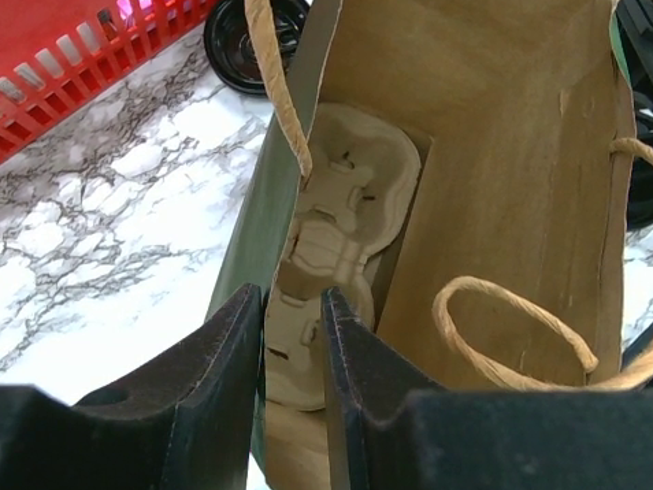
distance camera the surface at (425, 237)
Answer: 14.2 inches.
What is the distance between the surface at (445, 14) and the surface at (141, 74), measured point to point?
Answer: 10.2 inches.
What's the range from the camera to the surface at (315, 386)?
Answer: 15.0 inches.
